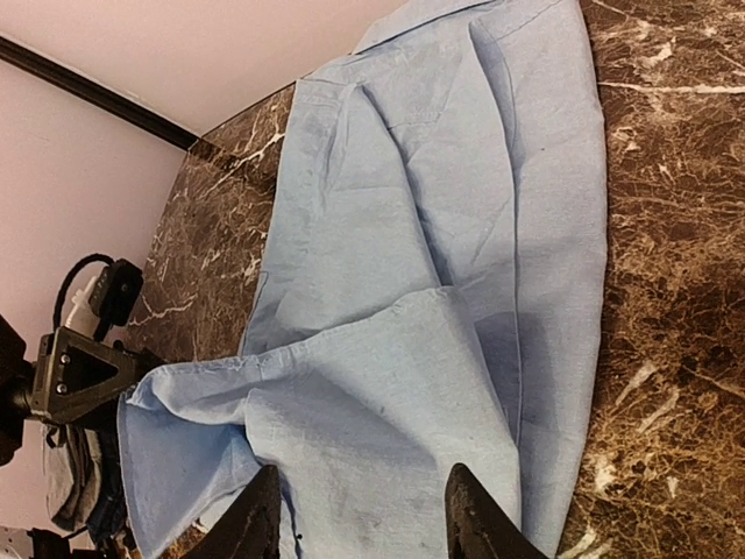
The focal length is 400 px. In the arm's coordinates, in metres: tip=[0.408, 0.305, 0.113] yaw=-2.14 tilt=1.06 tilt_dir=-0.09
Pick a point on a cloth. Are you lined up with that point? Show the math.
Cloth: at (444, 154)
Going straight down, the gripper lands at: (481, 468)
Gap right in the image: about -0.006 m
Gap up in the image: about 0.176 m
Image right, in the arm's axes = (cos(yaw), sin(yaw)) = (cos(-2.14), sin(-2.14)) = (-0.539, -0.842)
Image up, in the arm's axes = (-sin(yaw), cos(yaw)) = (0.842, -0.539)
Move = gap right * image right + gap up * image up = -0.006 * (-0.539, -0.842) + 0.176 * (0.842, -0.539) = (0.151, -0.090) m
Goal = tip + move = (0.408, 0.305) + (0.151, -0.090) = (0.559, 0.215) m
Length of the move = sqrt(0.151^2 + (-0.090)^2) = 0.176 m
Lined up (within 0.02 m)? 0.176 >= 0.02, so no
